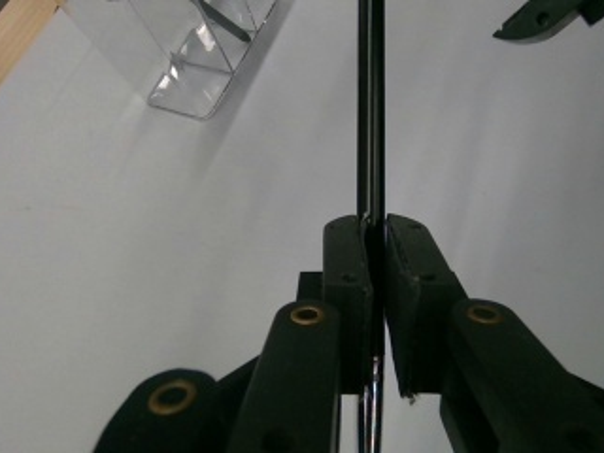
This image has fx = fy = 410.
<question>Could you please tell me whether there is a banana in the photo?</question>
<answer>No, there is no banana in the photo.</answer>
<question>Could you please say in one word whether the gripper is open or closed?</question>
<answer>Closed</answer>
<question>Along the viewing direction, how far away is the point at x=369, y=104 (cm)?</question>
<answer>Roughly 9.1 cm</answer>
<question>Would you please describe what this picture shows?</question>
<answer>A black gripper holds a long, thin, shiny dark rod over a pale surface, with a clear plastic holder at the upper left and a dark pointed tip at the upper right.</answer>
